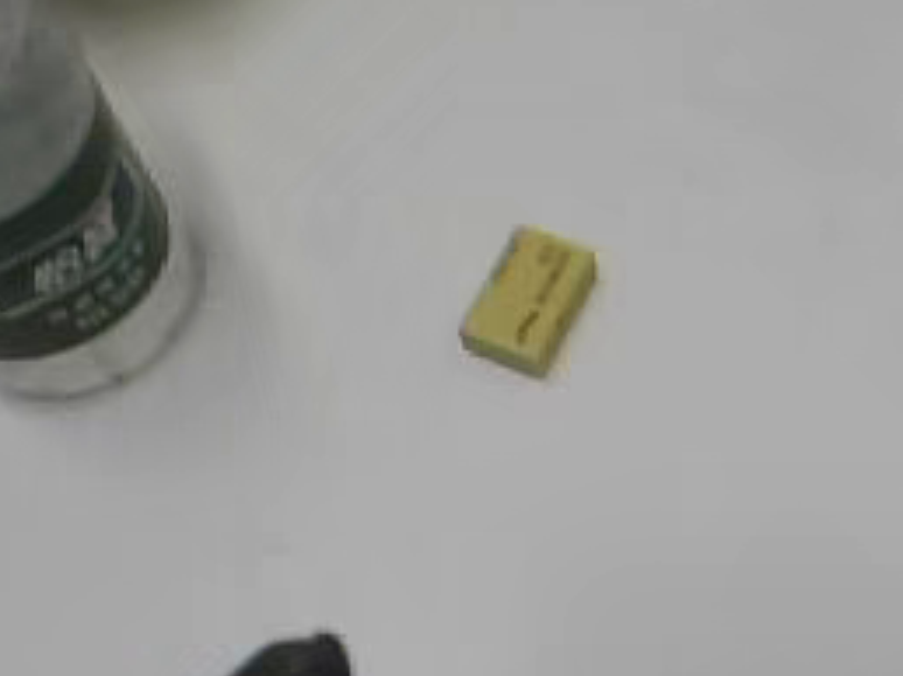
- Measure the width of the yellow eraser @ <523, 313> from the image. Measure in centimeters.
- 2.2 centimeters.
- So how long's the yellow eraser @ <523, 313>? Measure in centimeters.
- 3.4 centimeters.
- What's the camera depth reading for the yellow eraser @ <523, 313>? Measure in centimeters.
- 40.0 centimeters.
